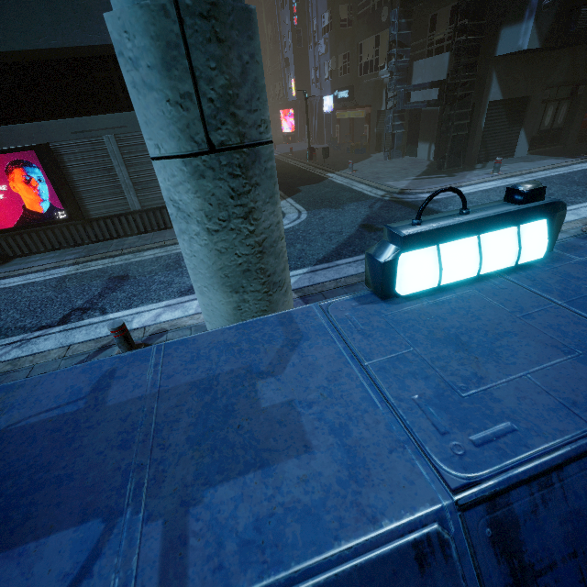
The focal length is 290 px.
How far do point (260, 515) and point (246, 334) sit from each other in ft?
2.98

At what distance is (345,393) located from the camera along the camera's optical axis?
1264mm

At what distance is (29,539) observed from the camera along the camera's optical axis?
3.02ft

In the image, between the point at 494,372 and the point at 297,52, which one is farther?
the point at 297,52

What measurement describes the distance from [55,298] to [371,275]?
7745 millimetres

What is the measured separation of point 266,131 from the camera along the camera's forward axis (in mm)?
1845

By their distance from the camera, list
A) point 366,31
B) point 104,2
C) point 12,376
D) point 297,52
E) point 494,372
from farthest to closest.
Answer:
point 297,52, point 366,31, point 104,2, point 12,376, point 494,372

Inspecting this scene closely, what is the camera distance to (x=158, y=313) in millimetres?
5738

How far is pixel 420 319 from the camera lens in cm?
162

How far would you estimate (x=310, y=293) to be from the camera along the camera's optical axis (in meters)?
5.73

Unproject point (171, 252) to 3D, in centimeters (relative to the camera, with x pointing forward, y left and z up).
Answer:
(842, 349, 117)

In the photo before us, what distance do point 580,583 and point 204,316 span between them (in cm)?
229

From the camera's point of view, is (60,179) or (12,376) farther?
(60,179)

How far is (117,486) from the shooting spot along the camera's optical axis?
1030 mm

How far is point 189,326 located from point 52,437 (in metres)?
4.12

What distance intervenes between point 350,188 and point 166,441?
42.3 feet

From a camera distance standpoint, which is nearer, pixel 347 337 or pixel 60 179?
pixel 347 337

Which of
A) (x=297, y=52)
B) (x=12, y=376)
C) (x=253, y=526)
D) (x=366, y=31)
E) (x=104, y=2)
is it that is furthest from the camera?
(x=297, y=52)

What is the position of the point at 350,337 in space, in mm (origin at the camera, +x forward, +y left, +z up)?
(1563, -305, -232)

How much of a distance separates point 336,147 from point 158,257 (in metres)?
19.9

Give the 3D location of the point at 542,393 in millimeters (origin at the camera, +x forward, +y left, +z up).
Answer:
(1160, -984, -397)

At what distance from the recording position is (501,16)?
10891mm

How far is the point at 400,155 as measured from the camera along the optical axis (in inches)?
677
